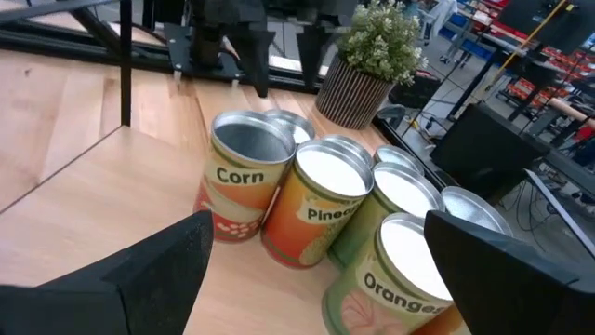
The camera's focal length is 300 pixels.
Using top-left origin pixel coordinates, which of the silver lid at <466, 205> or the Corn can at <253, 144> has the minimum vertical coordinate? -> The Corn can.
If the Corn can at <253, 144> is pushed straight away from the silver lid, which way does the Corn can at <253, 144> slide in the image, left or right? -> Left.
For the shortest reach from an image edge to the silver lid, should the arm enter from the left or right edge? -> Right.
To extend this photo's scene beyond the Corn can at <253, 144>, continuing away from the gripper, should I add canvas on the left or right edge? -> Left.
If you convert top-origin pixel y to y-up coordinates using y' = height - y, which has the larger y', the silver lid or the Corn can at <253, 144>? -> The Corn can.
If the green-labelled can at <403, 194> gets towed away from the middle of the image, which side goes first, left or right? -> Right.
